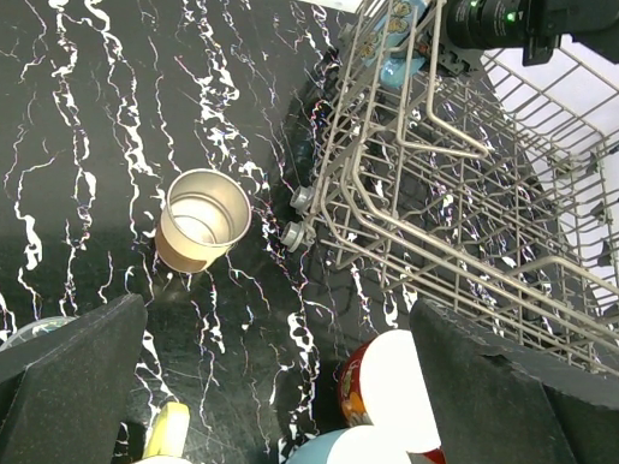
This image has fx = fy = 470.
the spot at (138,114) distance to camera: 517 millimeters
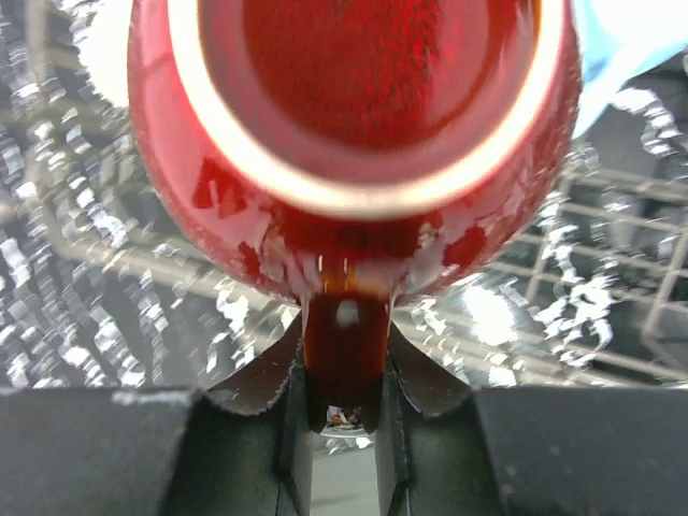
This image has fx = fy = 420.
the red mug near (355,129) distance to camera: 80 millimeters
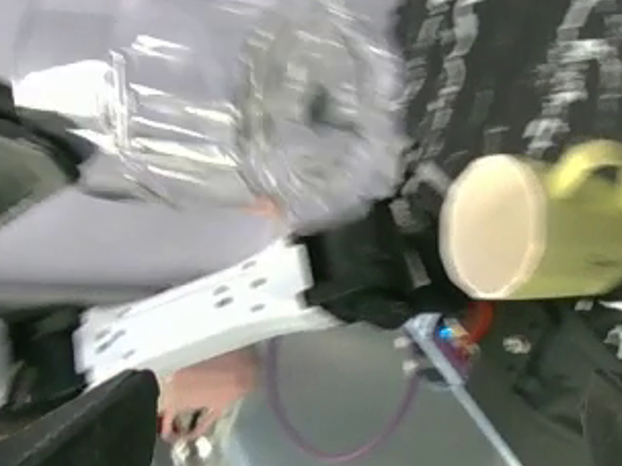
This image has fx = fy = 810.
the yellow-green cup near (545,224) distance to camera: 429 millimeters
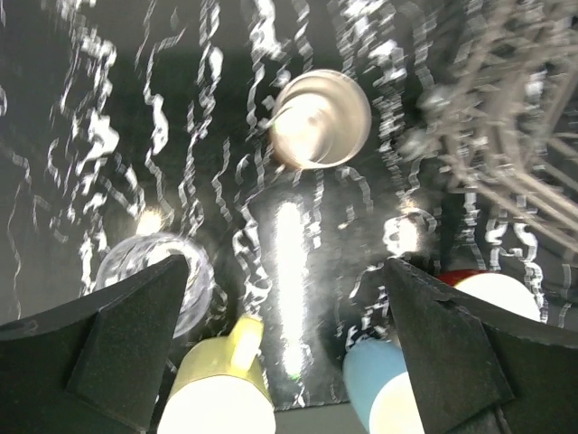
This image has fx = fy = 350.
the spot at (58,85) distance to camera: 325 millimeters
